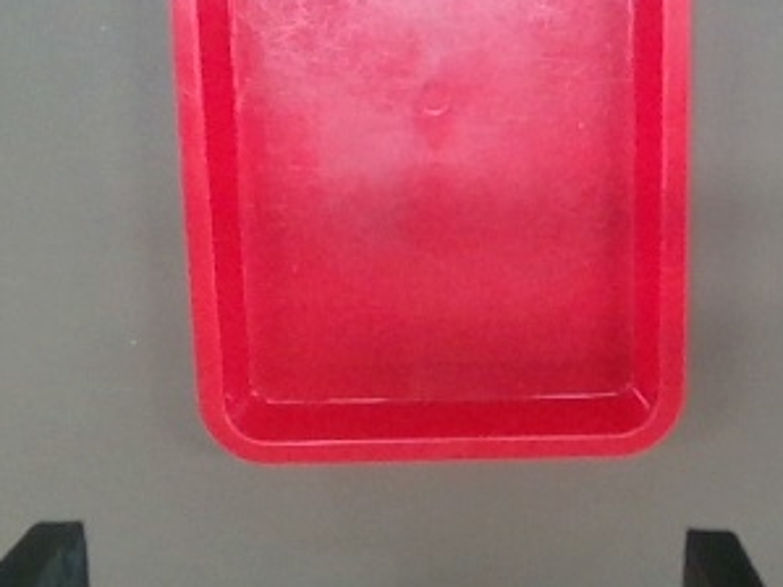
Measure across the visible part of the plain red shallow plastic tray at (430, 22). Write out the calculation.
Physical size ≈ 26.1 cm
Opposite edges: (183, 149), (683, 138)
Size in pixels = sqrt((683 - 183)^2 + (149 - 138)^2) = 500 px
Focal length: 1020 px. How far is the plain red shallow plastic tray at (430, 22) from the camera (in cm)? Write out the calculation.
Depth = focal length * physical size / size in pixels = 1020 * 26.1 / 500 = 53.2 cm
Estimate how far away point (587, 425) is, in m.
0.562
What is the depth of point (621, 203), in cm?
56.0
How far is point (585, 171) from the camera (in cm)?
55.8
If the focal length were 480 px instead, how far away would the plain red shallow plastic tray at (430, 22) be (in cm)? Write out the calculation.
Depth = focal length * physical size / size in pixels = 480 * 26.1 / 500 = 25.1 cm
